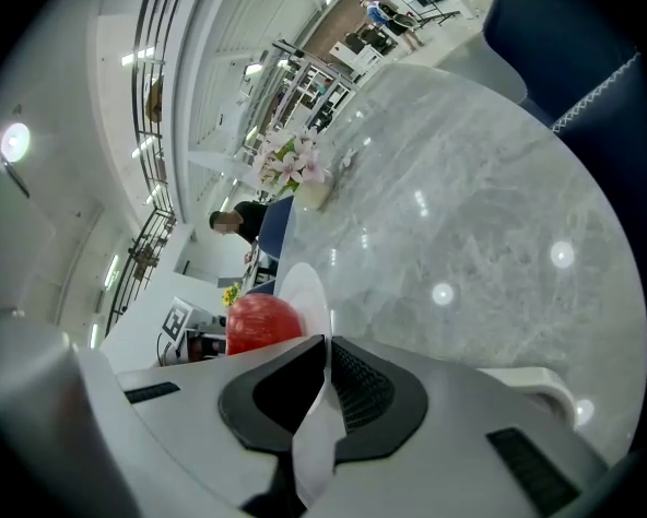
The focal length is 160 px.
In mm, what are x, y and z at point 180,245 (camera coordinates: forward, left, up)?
(3582, 3753, 351)

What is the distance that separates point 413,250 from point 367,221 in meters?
0.08

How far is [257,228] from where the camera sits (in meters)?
1.51

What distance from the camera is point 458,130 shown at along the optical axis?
0.10 meters

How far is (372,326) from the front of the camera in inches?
5.50

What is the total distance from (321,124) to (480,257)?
537.3 cm

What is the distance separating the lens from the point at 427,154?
0.439 feet

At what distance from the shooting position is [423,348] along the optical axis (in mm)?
95

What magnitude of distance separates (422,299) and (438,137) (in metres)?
0.16

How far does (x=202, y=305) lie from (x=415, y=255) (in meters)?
3.11

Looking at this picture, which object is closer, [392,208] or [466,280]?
[466,280]

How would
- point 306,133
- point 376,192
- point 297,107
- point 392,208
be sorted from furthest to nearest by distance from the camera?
1. point 297,107
2. point 306,133
3. point 376,192
4. point 392,208

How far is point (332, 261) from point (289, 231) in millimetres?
338

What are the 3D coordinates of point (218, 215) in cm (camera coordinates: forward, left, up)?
(134.0, 96.2, 39.1)

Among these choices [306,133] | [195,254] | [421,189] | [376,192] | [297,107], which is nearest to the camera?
[421,189]

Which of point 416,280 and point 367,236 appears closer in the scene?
point 416,280

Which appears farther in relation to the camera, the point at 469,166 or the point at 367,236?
the point at 367,236

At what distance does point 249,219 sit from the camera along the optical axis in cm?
146.9

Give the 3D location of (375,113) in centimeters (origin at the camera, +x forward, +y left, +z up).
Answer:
(25.3, -10.1, 28.8)

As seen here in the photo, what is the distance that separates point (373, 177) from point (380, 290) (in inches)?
5.98

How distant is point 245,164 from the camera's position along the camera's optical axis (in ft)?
8.15

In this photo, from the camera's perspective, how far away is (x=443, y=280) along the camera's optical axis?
98mm

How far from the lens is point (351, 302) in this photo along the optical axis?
6.84 inches
